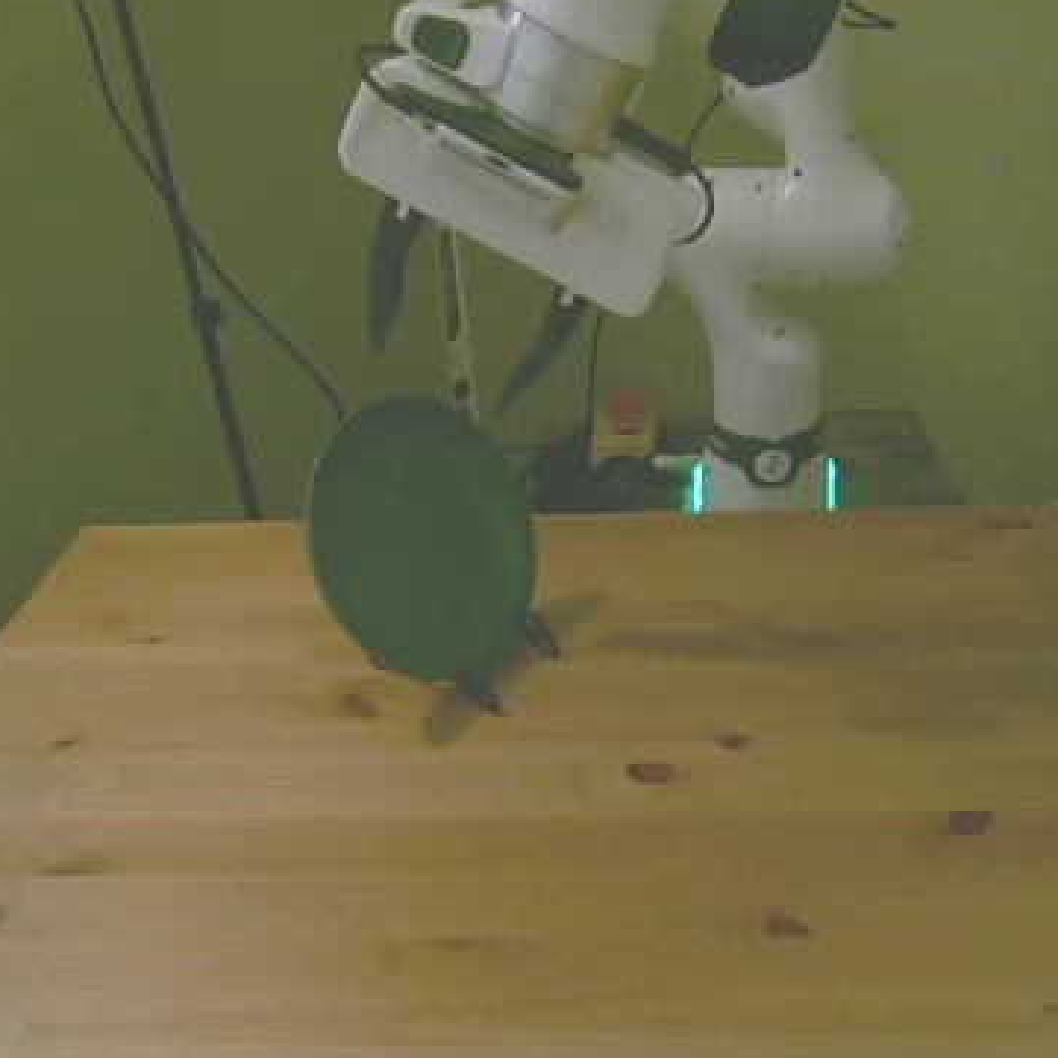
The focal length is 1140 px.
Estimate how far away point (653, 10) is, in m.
0.577
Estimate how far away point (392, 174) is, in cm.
64.7
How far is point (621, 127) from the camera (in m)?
0.619
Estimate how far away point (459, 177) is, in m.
0.640
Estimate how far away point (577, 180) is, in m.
0.628
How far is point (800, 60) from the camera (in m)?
0.650
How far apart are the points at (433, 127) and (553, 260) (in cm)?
9.6
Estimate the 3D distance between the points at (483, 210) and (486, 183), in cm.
1.5
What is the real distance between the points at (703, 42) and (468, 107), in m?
0.146
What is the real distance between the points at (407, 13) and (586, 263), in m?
0.157
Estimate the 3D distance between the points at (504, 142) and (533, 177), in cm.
2.4
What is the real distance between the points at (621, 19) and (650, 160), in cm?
7.8
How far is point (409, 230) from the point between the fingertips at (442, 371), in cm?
9.1
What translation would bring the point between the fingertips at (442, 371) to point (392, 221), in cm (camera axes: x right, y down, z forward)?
-2.2, -7.7, -5.4
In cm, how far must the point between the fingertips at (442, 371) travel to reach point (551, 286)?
9.7
